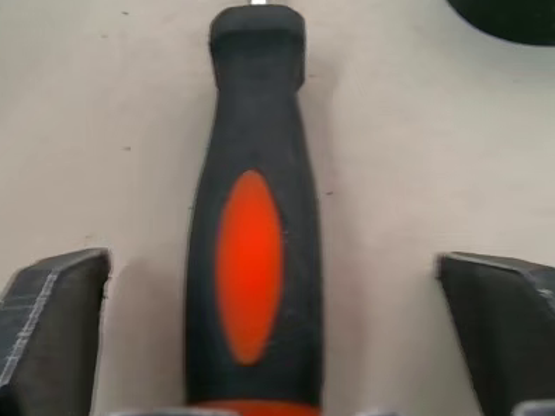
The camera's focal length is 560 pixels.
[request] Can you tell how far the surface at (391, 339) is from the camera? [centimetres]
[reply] 10.3
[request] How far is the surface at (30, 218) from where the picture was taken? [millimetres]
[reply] 117
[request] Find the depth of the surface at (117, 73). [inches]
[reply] 5.3
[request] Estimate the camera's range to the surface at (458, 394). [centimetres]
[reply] 9.9
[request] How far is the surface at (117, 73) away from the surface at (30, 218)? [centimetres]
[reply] 4.2
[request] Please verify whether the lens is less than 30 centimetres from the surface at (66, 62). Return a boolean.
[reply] true
